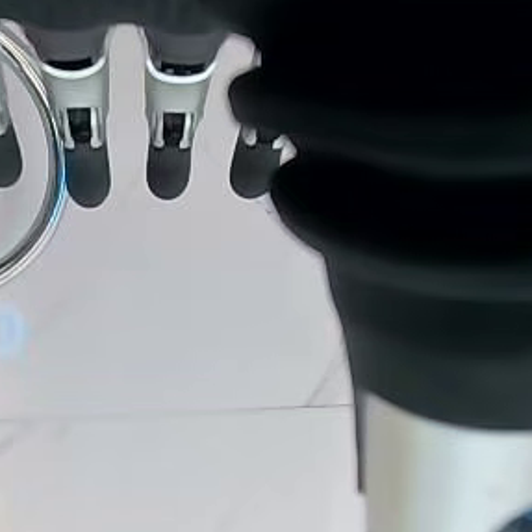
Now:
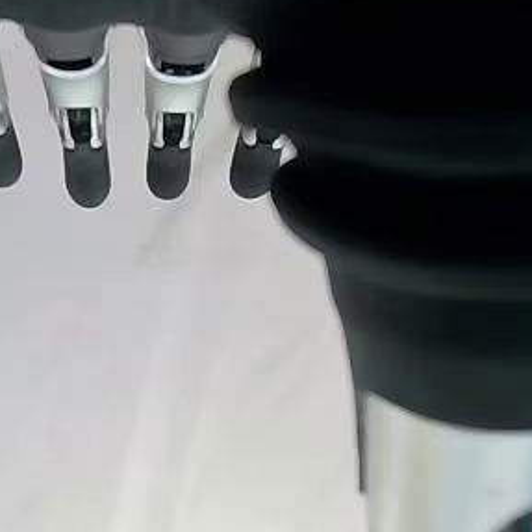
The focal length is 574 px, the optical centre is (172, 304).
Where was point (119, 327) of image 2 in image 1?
[284, 489]
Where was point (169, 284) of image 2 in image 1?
[332, 444]
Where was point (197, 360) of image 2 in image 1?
hidden
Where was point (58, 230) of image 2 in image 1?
[221, 396]
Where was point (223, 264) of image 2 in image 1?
hidden
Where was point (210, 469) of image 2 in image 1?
out of view
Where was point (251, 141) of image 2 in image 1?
on the gripper
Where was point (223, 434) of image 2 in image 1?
out of view
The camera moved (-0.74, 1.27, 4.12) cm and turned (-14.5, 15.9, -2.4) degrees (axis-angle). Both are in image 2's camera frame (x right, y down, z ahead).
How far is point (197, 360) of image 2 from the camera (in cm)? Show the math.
In image 1: hidden, so can't triangulate
Estimated depth ≈ 77.8 cm
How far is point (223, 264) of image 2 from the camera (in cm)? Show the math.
In image 1: hidden, so can't triangulate
Estimated depth ≈ 73.9 cm
